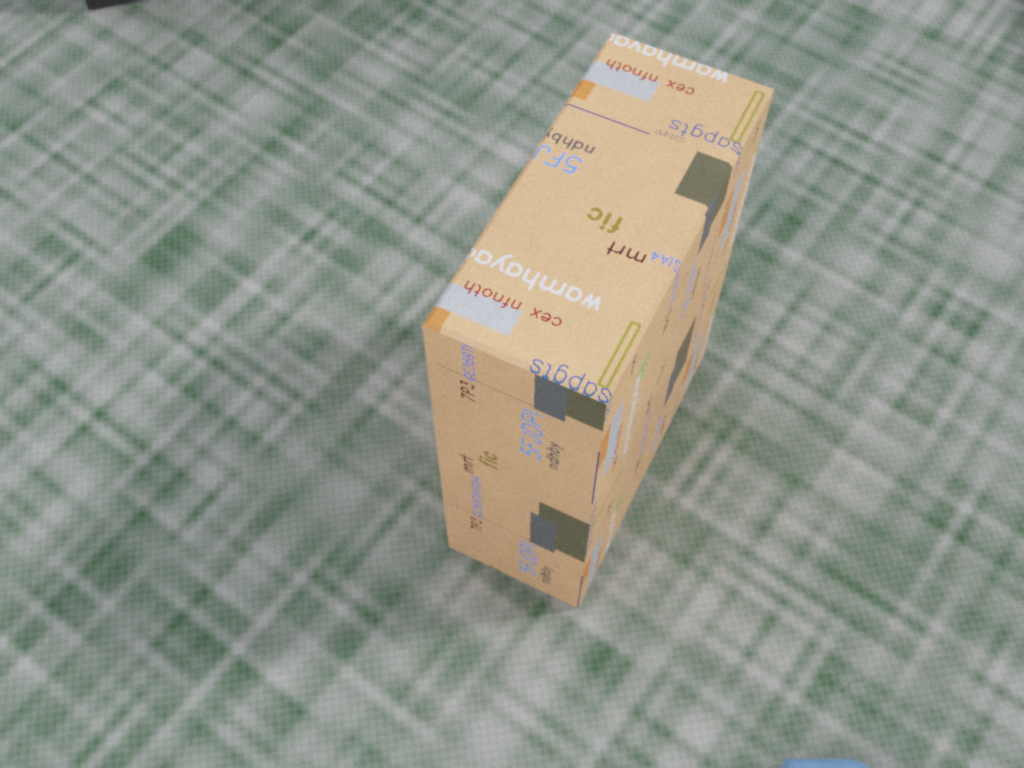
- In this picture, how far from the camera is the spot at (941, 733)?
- 236 mm
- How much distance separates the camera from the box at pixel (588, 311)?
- 181 mm
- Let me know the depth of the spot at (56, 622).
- 248 mm
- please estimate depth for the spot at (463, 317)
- 180 mm
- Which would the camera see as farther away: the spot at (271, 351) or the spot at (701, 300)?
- the spot at (271, 351)
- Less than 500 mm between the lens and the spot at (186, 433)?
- yes
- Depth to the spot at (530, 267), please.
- 185 mm
